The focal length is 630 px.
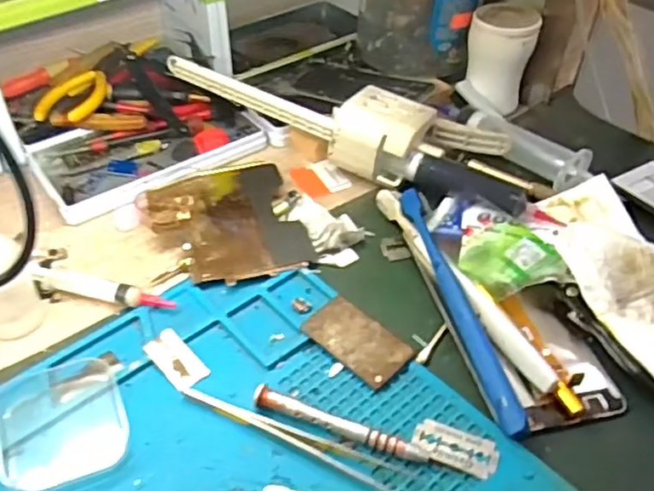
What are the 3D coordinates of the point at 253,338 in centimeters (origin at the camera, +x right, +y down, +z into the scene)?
(-4.5, 5.6, 37.8)

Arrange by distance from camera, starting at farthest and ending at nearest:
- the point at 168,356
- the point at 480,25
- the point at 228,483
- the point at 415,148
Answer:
the point at 480,25 > the point at 415,148 > the point at 168,356 > the point at 228,483

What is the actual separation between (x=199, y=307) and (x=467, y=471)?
18.1cm

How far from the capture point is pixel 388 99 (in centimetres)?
49.0

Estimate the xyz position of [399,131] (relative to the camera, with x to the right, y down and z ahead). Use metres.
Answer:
(0.051, -0.082, 0.458)

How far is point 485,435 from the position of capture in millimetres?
337

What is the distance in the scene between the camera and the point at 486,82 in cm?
55.3

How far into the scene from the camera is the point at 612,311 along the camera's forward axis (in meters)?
0.38

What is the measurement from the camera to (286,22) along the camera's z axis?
715 mm

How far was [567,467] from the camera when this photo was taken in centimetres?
33.0

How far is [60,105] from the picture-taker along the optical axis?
0.52 m

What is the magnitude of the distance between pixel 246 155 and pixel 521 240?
8.96 inches

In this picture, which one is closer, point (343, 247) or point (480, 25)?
point (343, 247)

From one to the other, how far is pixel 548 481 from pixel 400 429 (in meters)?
0.07

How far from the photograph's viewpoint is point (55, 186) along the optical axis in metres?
0.47

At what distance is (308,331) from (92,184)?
0.23 meters

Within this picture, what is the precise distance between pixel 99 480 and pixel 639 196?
16.06 inches

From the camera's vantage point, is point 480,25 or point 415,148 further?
point 480,25

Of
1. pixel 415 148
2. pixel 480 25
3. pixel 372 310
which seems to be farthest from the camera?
pixel 480 25

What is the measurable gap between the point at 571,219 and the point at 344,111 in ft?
0.58

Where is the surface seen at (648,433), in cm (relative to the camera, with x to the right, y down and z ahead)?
(16.6, 9.7, 34.2)

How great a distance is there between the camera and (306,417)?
1.096 ft

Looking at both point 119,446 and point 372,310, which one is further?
point 372,310
